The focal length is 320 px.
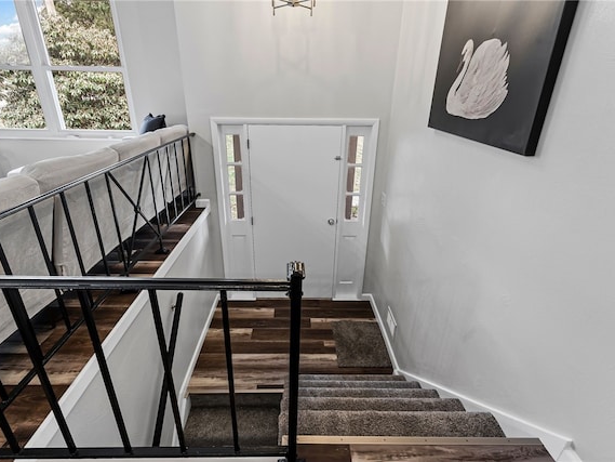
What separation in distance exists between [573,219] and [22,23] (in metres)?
5.43

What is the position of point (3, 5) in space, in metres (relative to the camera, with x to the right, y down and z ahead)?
(-3.48, -2.57, 3.49)

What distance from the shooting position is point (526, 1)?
4.02ft

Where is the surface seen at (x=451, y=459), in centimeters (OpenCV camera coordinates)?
(53, 84, 120)

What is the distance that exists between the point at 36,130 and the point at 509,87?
16.9 ft

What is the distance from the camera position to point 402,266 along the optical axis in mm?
2803

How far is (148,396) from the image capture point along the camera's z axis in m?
2.07

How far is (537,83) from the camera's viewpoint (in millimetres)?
1179

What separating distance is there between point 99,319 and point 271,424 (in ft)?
6.11

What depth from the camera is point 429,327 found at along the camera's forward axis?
223 centimetres

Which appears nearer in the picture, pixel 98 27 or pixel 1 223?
pixel 1 223

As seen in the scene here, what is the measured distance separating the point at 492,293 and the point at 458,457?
700 mm

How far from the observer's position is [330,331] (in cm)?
355

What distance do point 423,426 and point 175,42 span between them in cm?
418

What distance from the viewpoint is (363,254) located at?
3.85 metres

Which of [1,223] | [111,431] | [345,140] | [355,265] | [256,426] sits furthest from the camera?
[355,265]

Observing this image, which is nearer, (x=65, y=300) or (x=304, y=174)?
(x=65, y=300)

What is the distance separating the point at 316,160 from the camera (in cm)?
338

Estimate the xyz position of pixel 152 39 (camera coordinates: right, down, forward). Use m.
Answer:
(-1.77, -2.18, 3.55)

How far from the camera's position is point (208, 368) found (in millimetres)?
3032

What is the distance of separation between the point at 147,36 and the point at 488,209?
3.96m

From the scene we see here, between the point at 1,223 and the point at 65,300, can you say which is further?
the point at 65,300

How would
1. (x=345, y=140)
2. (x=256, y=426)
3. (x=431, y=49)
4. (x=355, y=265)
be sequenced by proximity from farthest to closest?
(x=355, y=265)
(x=345, y=140)
(x=256, y=426)
(x=431, y=49)
